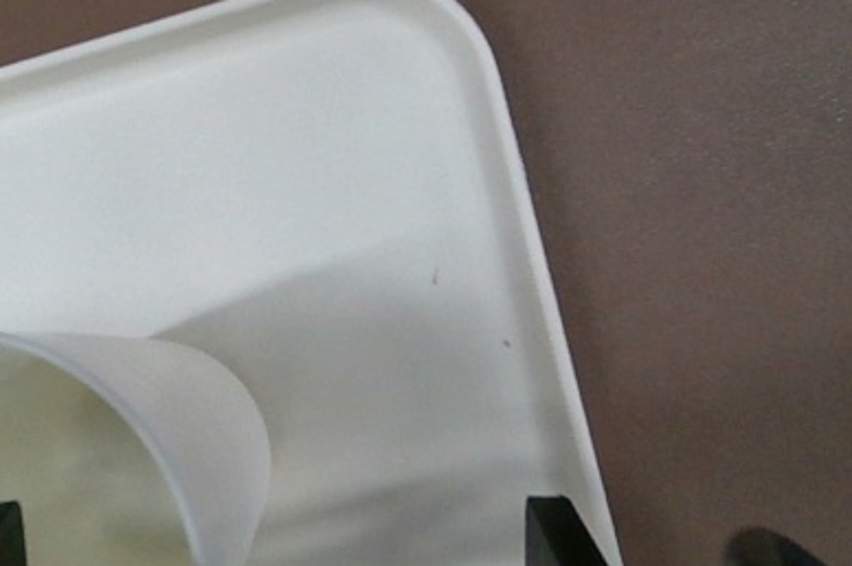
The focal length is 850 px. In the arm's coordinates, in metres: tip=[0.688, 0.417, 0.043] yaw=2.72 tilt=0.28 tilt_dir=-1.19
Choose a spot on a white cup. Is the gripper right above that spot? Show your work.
White cup: pixel (34, 413)
Going straight down, the gripper lands at: (318, 463)
Gap right in the picture ≈ -0.065 m
Gap up in the picture ≈ 0.013 m
Picture right, in the arm's axes = (cos(yaw), sin(yaw)) = (cos(2.72), sin(2.72)) = (-0.912, 0.409)
Picture up, in the arm's axes = (-sin(yaw), cos(yaw)) = (-0.409, -0.912)
Move = gap right * picture right + gap up * picture up = -0.065 * (-0.912, 0.409) + 0.013 * (-0.409, -0.912) = (0.054, -0.038) m
Goal = tip + move = (0.688, 0.417) + (0.054, -0.038) = (0.742, 0.379) m
Distance to move = sqrt(0.054^2 + (-0.038)^2) = 0.066 m
Lined up (within 0.02 m)? 0.066 >= 0.02, so no
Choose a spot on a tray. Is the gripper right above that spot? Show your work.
Tray: pixel (268, 178)
Going straight down, the gripper lands at: (318, 463)
Gap right in the picture ≈ -0.011 m
Gap up in the picture ≈ 0.068 m
Picture right, in the arm's axes = (cos(yaw), sin(yaw)) = (cos(2.72), sin(2.72)) = (-0.912, 0.409)
Picture up, in the arm's axes = (-sin(yaw), cos(yaw)) = (-0.409, -0.912)
Move = gap right * picture right + gap up * picture up = -0.011 * (-0.912, 0.409) + 0.068 * (-0.409, -0.912) = (-0.018, -0.067) m
Goal = tip + move = (0.688, 0.417) + (-0.018, -0.067) = (0.670, 0.350) m
Distance to move = sqrt((-0.018)^2 + (-0.067)^2) = 0.069 m
Lined up (within 0.02 m)? 0.069 >= 0.02, so no
